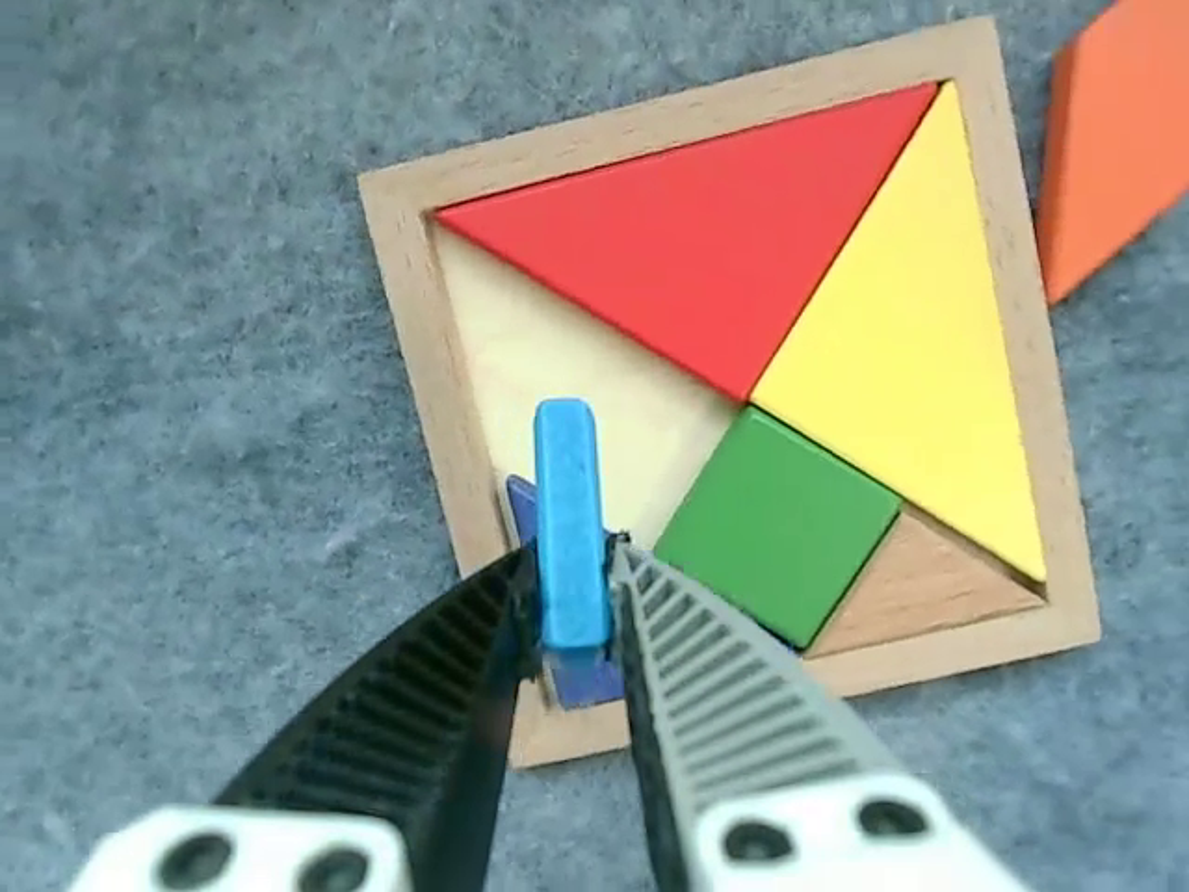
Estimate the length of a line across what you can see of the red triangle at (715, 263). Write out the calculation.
Real span ~ 4.8 cm
Endpoints: (685, 146), (749, 394)
Span in pixels = sqrt((749 - 685)**2 + (394 - 146)**2) = 256 px
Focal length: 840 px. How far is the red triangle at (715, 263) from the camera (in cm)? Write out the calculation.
Distance = focal length * real span / span in pixels = 840 * 4.8 / 256 = 15.8 cm
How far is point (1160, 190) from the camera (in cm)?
15.5
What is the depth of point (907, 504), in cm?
16.1
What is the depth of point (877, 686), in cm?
16.7
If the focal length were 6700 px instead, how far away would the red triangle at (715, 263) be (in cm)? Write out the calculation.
Distance = focal length * real span / span in pixels = 6700 * 4.8 / 256 = 125.6 cm
